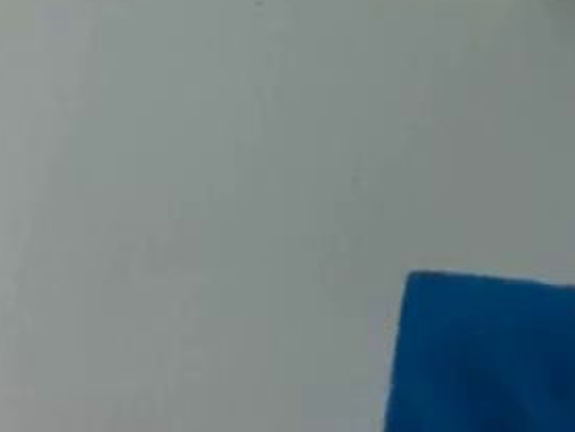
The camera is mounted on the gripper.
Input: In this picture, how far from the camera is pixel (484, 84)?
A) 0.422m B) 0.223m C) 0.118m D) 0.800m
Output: B
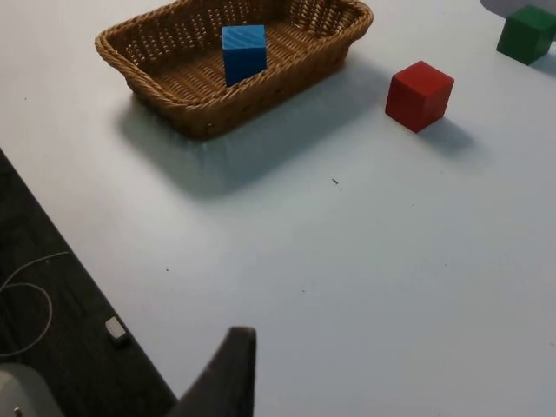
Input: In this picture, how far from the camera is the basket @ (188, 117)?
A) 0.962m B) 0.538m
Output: B
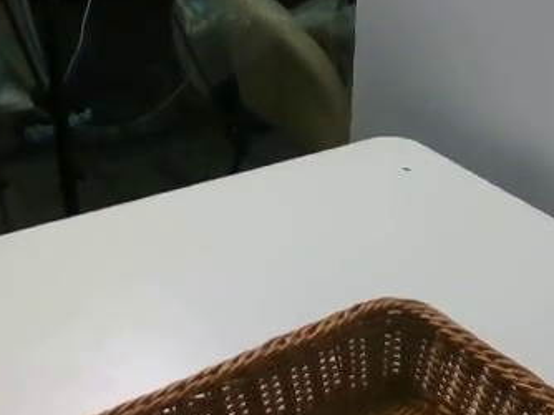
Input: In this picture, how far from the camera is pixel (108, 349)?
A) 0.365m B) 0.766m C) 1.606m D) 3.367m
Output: B
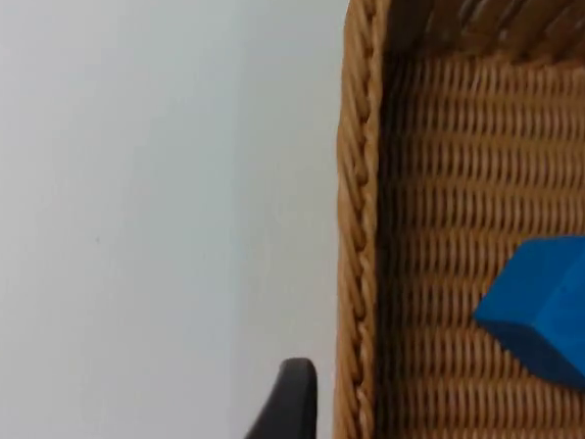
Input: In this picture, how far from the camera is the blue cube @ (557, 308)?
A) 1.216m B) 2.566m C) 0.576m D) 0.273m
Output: D
